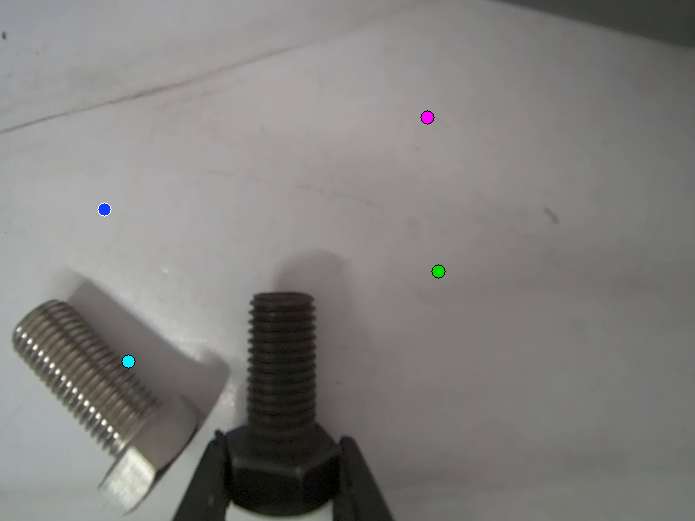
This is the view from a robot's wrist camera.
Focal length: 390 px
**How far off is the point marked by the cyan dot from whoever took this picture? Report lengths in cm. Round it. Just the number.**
10

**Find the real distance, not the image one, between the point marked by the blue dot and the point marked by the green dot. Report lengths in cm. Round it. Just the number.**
8

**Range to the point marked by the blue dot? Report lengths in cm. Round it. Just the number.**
9

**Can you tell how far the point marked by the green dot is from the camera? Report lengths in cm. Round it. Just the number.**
10

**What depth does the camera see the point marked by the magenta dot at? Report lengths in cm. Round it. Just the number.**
9

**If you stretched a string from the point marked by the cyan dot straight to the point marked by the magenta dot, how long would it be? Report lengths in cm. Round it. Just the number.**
9

